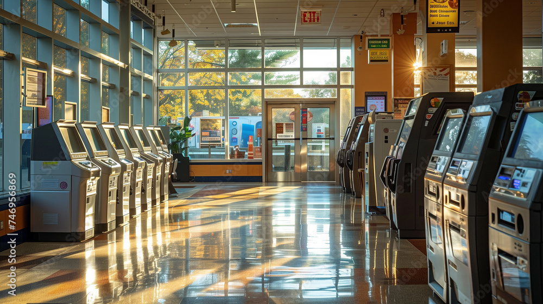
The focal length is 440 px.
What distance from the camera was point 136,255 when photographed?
4457mm

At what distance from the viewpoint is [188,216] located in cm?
677

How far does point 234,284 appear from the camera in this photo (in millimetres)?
3537

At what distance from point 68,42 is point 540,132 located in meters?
6.74

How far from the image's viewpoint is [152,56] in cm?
1108

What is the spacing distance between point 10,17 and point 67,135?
5.46 feet

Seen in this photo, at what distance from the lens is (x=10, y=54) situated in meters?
5.64

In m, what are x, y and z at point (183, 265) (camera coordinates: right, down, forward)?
(-0.81, 1.05, 4.11)

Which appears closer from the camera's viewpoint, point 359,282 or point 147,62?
point 359,282

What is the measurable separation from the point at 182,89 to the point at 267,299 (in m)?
10.2

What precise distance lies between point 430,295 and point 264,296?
1.22 meters

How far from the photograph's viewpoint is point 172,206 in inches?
313

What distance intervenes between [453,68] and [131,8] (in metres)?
6.44

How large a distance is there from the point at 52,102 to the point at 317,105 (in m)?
7.79

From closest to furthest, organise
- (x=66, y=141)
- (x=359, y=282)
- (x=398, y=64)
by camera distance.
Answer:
(x=359, y=282) < (x=66, y=141) < (x=398, y=64)

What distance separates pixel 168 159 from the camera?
334 inches

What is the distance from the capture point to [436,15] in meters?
6.56

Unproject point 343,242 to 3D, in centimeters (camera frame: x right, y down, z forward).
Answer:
(81, 102, 500)

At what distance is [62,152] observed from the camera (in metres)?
5.06

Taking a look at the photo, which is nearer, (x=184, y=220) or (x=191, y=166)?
(x=184, y=220)

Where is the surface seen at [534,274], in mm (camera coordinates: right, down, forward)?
(1134, 528, 1917)

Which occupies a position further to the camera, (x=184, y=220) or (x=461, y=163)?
(x=184, y=220)

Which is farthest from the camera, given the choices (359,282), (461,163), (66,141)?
(66,141)
